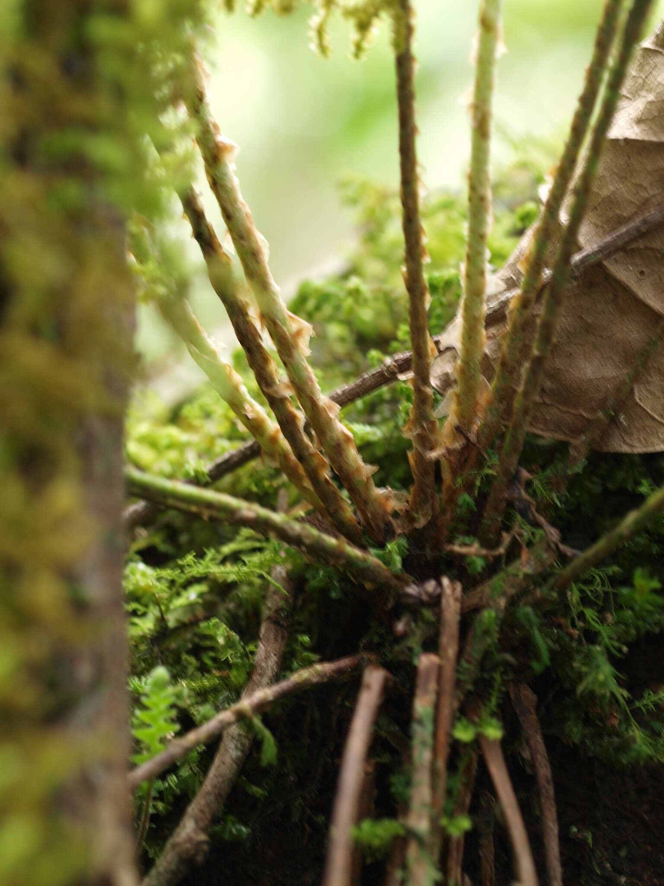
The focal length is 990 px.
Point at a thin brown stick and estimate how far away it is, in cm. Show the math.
Position in the image: (268, 374)
Endpoints: (183, 196), (356, 541)
Span in the image = √((356 - 183)² + (541 - 196)²) = 386 px
True span ≈ 5.5 cm
Distance = focal length × true span / span in the image = 990 × 5.5 / 386 = 14.1 cm
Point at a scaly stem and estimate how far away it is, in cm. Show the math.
Position in the image: (284, 322)
Endpoints: (196, 63), (380, 541)
Span in the image = √((380 - 196)² + (541 - 63)²) = 512 px
True span ≈ 7.2 cm
Distance = focal length × true span / span in the image = 990 × 7.2 / 512 = 13.9 cm
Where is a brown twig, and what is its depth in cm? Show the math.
Position in the image: (445, 701)
Endpoints: (434, 860), (455, 581)
Span in the image = √((455 - 434)² + (860 - 581)²) = 280 px
True span ≈ 3.5 cm
Distance = focal length × true span / span in the image = 990 × 3.5 / 280 = 12.4 cm
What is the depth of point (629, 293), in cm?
15.2
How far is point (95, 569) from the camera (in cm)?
9.6
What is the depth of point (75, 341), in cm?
9.5
